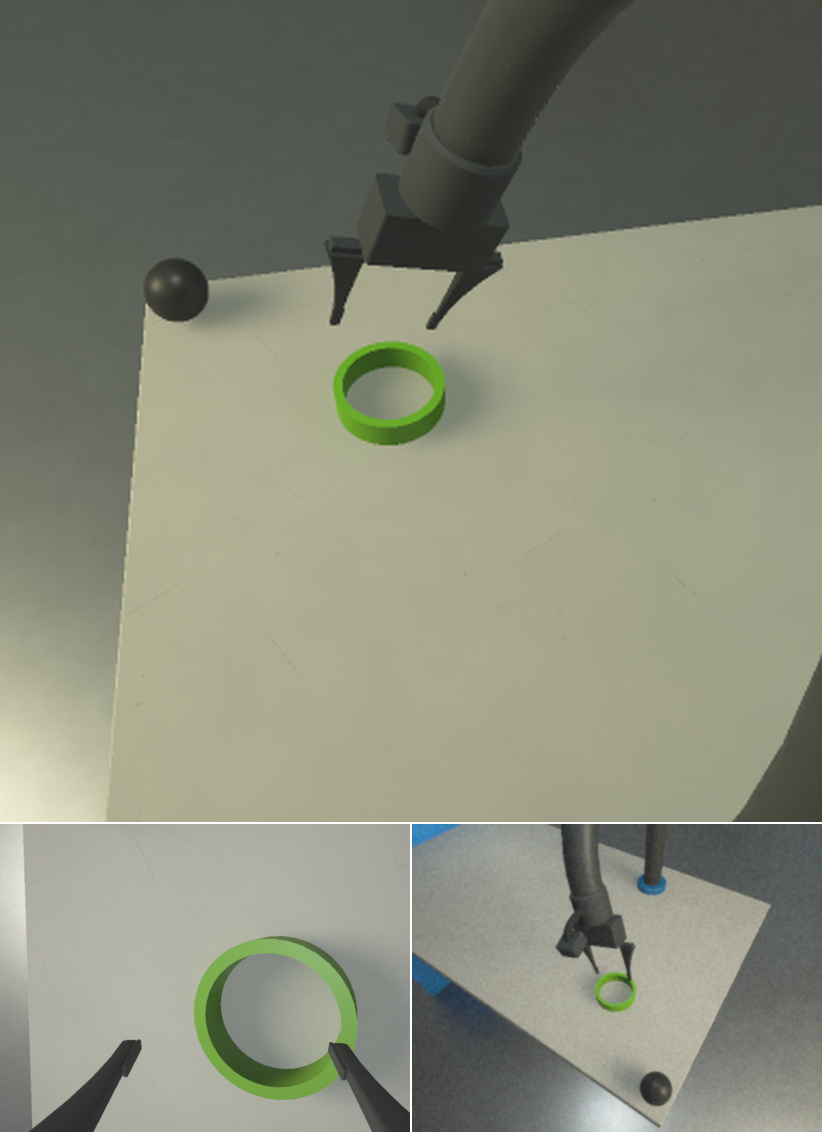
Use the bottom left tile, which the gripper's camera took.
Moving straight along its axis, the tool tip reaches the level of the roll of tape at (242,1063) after 6.5 cm.
